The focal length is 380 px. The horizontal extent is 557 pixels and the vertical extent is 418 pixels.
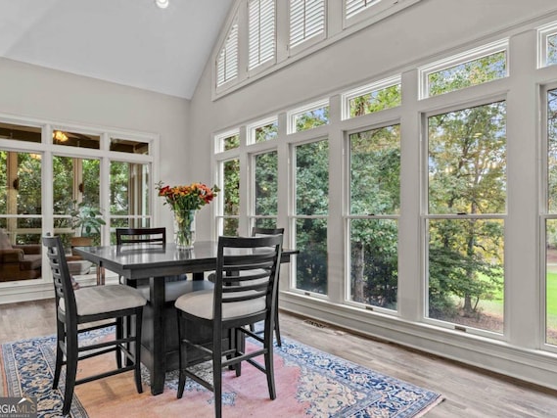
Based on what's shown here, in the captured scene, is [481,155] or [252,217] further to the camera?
[252,217]

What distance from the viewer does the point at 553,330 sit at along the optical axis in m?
2.57

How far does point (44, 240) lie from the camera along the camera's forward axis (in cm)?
238

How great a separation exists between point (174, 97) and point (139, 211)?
206cm

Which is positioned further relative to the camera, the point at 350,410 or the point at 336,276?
the point at 336,276

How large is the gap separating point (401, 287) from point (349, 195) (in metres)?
1.12

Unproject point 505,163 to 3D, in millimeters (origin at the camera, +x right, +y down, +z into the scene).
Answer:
(1729, -343, 2829)

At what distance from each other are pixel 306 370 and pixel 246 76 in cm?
407

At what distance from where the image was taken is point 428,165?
3335 millimetres

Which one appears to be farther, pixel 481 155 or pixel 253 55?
pixel 253 55

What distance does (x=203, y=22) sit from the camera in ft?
19.1

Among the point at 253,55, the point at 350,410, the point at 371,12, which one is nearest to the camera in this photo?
the point at 350,410

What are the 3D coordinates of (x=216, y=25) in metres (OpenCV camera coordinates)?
(-0.98, -2.91, 6.02)

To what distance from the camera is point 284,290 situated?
4.74 m

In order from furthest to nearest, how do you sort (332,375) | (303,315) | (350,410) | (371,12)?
(303,315)
(371,12)
(332,375)
(350,410)

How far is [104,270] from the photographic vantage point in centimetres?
520

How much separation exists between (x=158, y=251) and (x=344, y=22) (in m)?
2.96

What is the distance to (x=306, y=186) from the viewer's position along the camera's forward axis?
4.58m

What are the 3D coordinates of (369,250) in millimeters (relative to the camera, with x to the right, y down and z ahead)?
(935, 421, 3847)

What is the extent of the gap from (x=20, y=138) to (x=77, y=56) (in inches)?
55.2

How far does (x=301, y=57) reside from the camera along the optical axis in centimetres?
443

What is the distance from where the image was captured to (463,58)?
306 cm

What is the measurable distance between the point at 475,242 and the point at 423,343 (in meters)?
0.98
